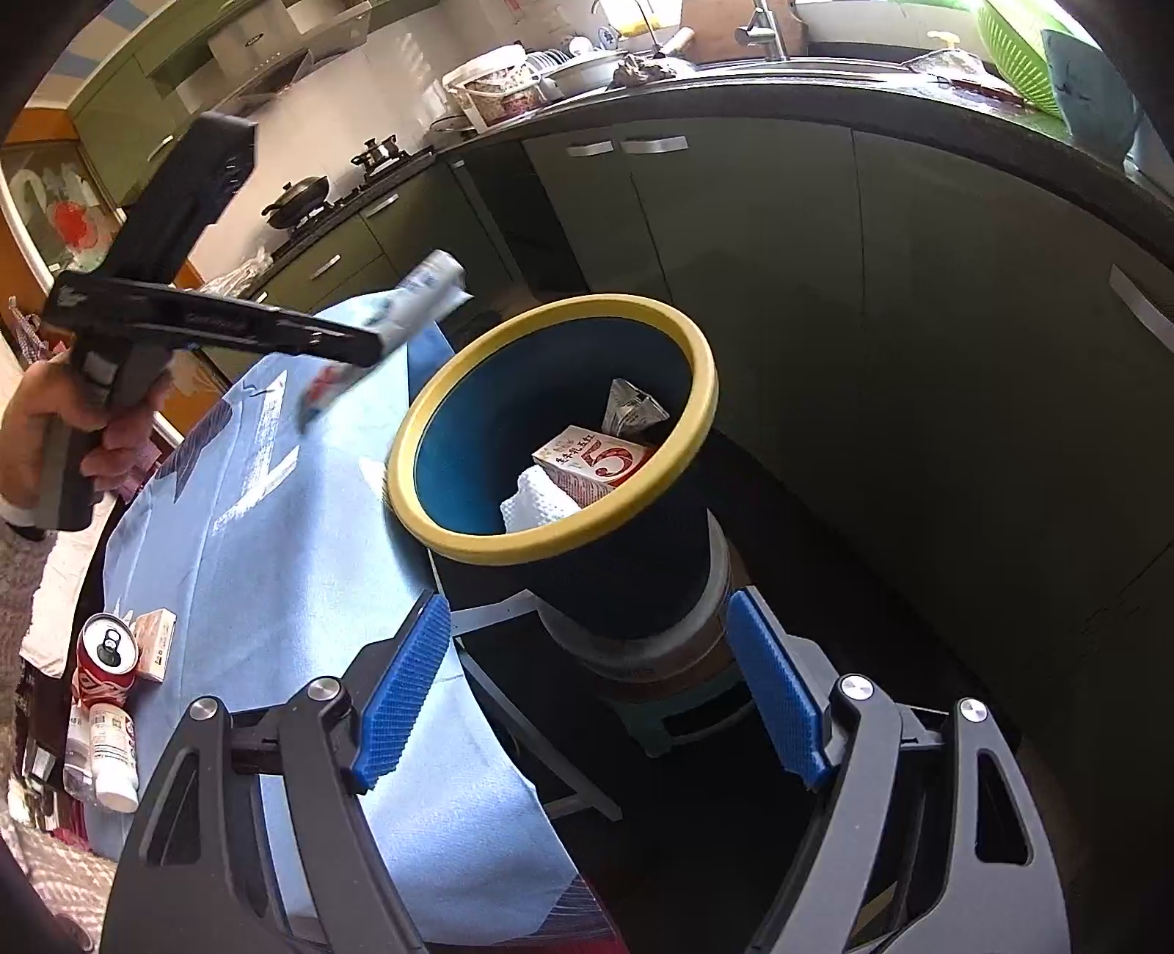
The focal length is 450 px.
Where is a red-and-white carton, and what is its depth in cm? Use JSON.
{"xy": [599, 463], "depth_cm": 34.9}
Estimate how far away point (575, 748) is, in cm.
72.5
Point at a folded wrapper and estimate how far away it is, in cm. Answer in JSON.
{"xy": [632, 408], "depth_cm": 36.4}
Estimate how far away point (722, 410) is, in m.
0.895
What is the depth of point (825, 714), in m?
0.066
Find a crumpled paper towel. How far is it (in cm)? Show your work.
Position in the image: (536, 500)
Endpoints: (501, 513), (558, 487)
Span in pixels = sqrt((558 - 501)**2 + (513 - 487)**2) = 63 px
Real span ~ 4.8 cm
Distance from the camera = focal length * real span / span in pixels = 450 * 4.8 / 63 = 34.3 cm
